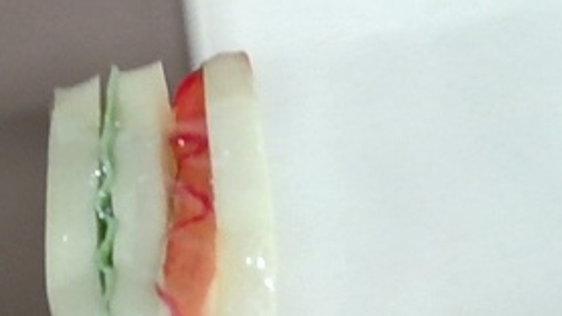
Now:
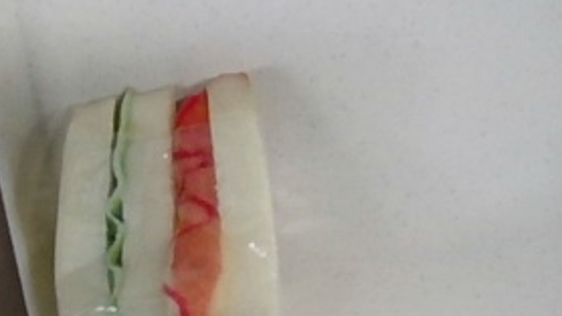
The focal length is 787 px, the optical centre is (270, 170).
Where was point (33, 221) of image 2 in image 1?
hidden
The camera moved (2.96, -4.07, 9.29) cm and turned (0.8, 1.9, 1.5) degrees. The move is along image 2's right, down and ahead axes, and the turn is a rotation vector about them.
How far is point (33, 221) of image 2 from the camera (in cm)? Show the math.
In image 1: hidden, so can't triangulate
Depth by eye: about 20.9 cm
